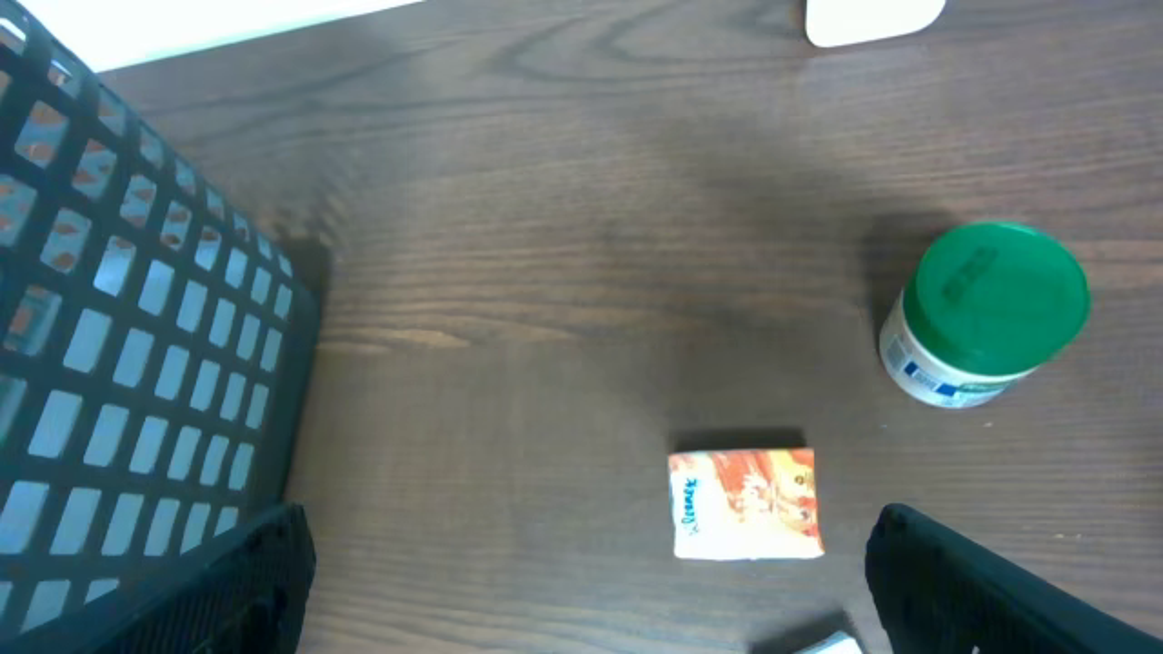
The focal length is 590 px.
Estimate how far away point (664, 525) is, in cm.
32.5
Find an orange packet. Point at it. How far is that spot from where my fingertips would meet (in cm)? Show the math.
Where the fingertips would meet: pixel (580, 536), depth ≈ 9.5 cm
Orange packet: pixel (745, 509), depth ≈ 28.9 cm
Forward = object depth − fingertip depth = 28.9 − 9.5 = 19.4 cm
Right of the fingertips ≈ 7.9 cm
Down from the fingertips ≈ 5.6 cm
Straight-line distance = √(forward² + right² + down²) = √(19.4² + 7.9² + 5.6²) = 21.7 cm
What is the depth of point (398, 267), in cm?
43.2
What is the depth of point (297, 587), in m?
0.10
